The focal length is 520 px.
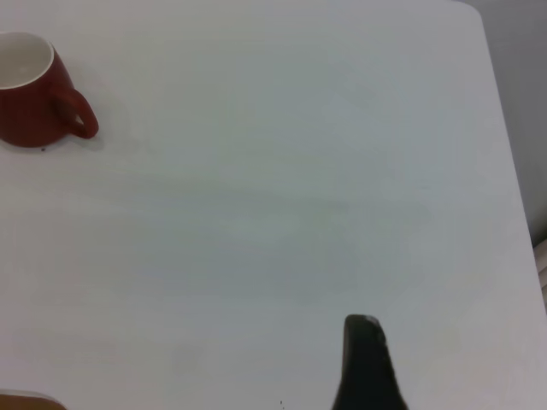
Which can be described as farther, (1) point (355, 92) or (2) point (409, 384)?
(1) point (355, 92)

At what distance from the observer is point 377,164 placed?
573mm

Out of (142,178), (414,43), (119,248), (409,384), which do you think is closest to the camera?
(409,384)

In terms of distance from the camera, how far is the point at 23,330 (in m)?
0.46

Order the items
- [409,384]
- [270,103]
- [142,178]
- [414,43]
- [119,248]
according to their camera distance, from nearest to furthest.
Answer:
[409,384] < [119,248] < [142,178] < [270,103] < [414,43]

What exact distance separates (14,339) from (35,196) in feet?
0.47

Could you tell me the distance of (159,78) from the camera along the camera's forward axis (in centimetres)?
61.5

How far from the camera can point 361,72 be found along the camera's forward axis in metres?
0.64

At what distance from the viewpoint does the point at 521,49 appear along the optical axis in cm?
71.9

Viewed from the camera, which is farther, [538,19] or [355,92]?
[538,19]

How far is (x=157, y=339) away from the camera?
1.507ft

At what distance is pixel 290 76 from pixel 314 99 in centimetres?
4.5

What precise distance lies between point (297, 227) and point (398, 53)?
0.29 m

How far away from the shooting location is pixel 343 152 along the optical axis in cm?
57.9

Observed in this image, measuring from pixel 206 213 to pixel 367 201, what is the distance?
16.9cm

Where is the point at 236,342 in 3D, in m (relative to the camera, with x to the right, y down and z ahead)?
(-0.029, 0.118, 0.463)

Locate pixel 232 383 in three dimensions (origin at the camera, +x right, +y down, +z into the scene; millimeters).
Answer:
(-31, 149, 445)

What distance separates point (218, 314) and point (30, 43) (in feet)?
1.06

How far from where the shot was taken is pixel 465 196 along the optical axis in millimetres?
560

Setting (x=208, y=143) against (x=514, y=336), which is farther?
(x=208, y=143)

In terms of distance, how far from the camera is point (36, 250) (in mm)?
494

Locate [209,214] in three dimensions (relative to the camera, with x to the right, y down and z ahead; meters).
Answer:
(-0.060, 0.005, 0.527)

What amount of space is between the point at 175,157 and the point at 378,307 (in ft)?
0.85
